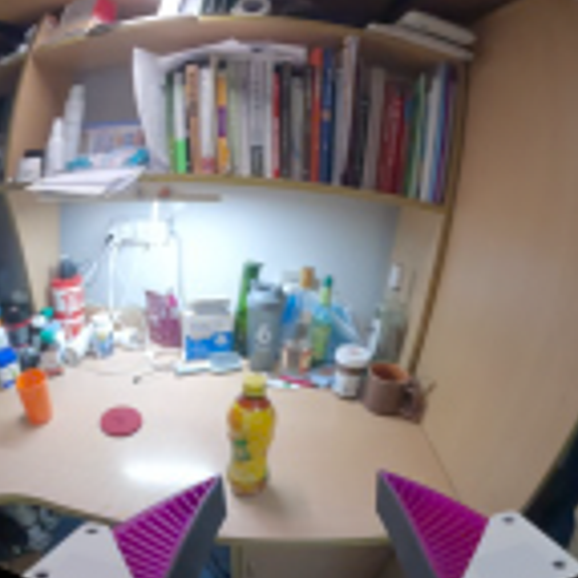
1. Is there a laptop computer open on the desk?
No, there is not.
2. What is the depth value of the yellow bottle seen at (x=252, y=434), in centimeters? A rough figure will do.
Around 44 centimeters.
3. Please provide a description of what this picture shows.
The picture shows a light wooden desk holding bottles, cups and assorted items beneath a shelf of books, with two magenta and gray gripper fingers in the foreground.
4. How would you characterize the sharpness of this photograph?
Blurry and low in detail.
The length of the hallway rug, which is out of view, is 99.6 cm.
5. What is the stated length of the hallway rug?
99.6 cm
